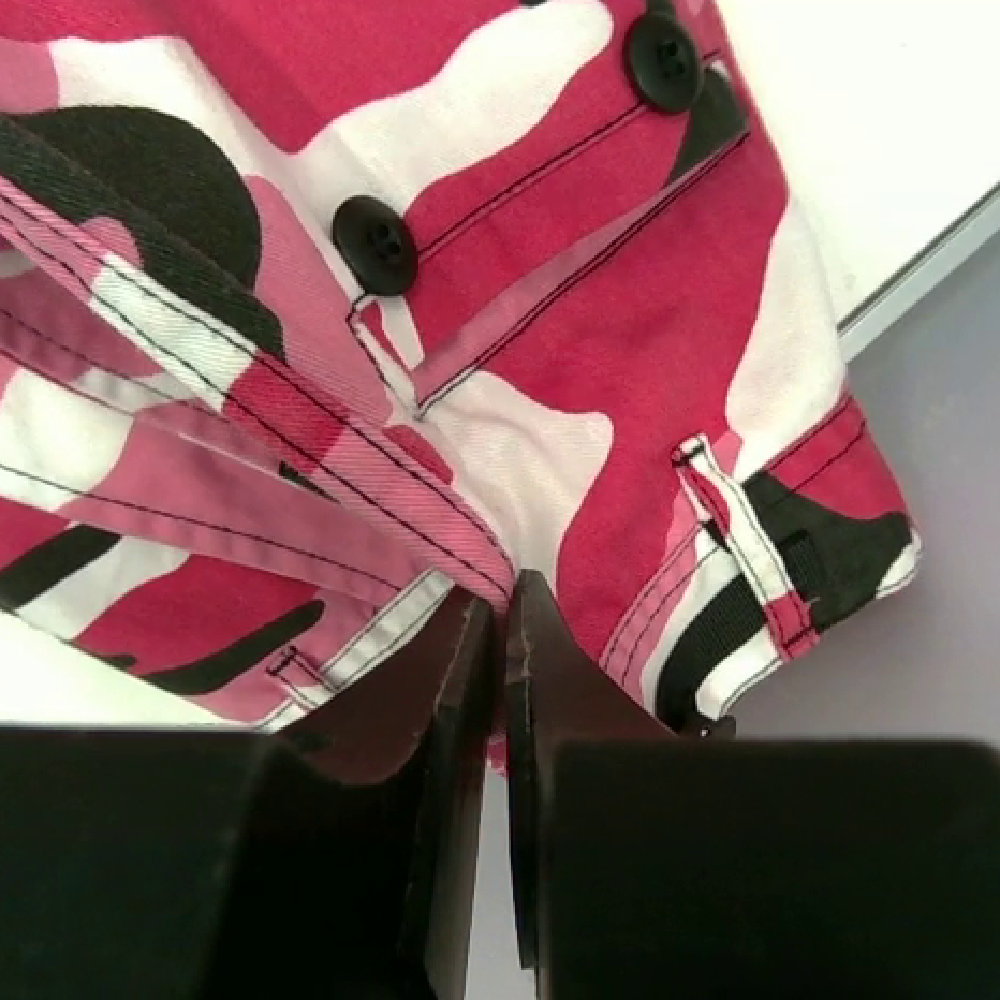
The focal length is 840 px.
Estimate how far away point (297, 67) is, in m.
0.165
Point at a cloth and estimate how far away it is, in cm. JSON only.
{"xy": [149, 419], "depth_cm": 19.1}
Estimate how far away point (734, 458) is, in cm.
21.1
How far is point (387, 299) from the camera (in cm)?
17.8
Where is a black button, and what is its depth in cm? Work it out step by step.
Pixel: (374, 239)
Edge pixels: (348, 199), (404, 288)
Size in pixels = √((404 − 348)² + (288 − 199)²) = 105 px
Real size ≈ 2.1 cm
Distance = focal length × real size ÷ size in pixels = 840 × 2.1 ÷ 105 = 16.8 cm
